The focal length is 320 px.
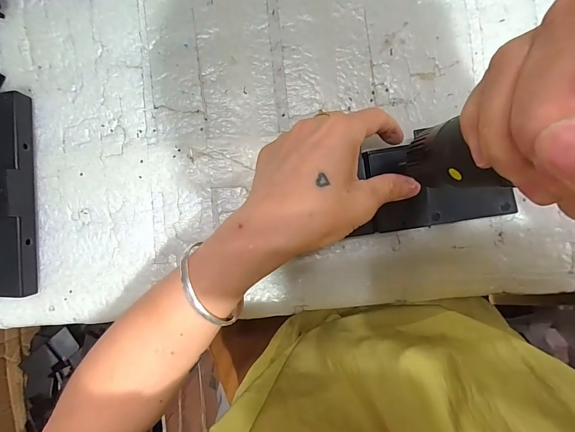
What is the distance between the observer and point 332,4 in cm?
26.8

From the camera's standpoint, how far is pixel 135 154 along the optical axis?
261 millimetres

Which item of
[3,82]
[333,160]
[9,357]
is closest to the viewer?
[333,160]

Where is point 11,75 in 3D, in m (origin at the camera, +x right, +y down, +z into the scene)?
(-0.241, -0.123, 0.257)

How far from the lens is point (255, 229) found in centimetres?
18.0

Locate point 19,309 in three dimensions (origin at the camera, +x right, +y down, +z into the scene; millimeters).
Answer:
(-229, 80, 253)

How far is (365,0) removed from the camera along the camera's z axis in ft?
0.887

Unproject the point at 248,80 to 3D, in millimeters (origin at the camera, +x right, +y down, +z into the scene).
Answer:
(-33, -112, 266)

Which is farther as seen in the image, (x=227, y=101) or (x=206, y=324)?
(x=227, y=101)

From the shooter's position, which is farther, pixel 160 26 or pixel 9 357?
pixel 9 357

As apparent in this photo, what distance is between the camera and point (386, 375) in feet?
0.665

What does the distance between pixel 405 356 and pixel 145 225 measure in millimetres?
213

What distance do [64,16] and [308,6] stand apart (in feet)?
0.686

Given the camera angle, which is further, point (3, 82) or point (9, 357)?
point (9, 357)

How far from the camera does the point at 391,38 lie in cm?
27.1

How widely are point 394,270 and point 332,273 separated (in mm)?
48

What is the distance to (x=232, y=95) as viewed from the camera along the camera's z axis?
0.265 m

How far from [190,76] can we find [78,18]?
11.2 cm

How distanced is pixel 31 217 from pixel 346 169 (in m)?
0.256

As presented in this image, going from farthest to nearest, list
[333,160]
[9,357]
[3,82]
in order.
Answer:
[9,357]
[3,82]
[333,160]

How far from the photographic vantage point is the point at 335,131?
194 mm

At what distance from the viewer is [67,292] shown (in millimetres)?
255

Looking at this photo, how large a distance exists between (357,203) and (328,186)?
21 mm
